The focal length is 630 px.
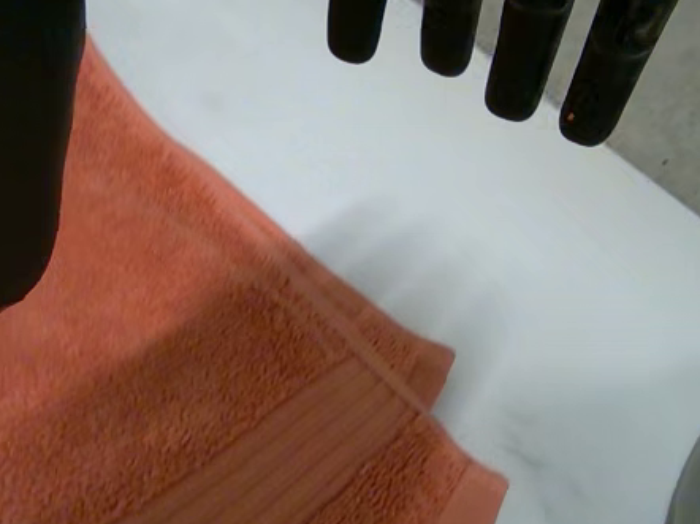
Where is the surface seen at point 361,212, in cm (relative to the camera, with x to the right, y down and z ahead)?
(0.6, -2.4, 30.3)

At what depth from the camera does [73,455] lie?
16.7cm

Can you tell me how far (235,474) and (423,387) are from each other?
0.085 m

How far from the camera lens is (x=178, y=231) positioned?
0.239 m

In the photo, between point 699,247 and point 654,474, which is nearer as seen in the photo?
point 654,474

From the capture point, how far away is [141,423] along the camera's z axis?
182mm

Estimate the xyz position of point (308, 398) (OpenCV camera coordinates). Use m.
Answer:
(-0.014, 0.046, 0.213)

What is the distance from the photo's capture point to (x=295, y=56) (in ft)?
1.271

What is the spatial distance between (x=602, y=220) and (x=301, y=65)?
228 mm

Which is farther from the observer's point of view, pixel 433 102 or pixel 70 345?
pixel 433 102

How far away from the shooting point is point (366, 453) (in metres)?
0.209

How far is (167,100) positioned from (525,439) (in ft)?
0.720

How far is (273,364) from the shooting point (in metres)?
0.216

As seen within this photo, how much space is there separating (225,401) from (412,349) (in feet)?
0.275

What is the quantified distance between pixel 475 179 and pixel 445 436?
19.6cm

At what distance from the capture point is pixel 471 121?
0.446m

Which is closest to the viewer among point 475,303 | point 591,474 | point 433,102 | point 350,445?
point 350,445

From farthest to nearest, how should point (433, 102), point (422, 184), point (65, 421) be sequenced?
1. point (433, 102)
2. point (422, 184)
3. point (65, 421)

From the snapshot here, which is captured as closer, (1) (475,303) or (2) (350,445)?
(2) (350,445)

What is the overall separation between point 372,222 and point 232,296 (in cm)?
9.6

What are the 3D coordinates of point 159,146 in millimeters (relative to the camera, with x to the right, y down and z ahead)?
(-83, -50, 269)

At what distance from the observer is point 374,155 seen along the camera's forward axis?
0.346m

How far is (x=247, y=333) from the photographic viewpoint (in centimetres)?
22.1
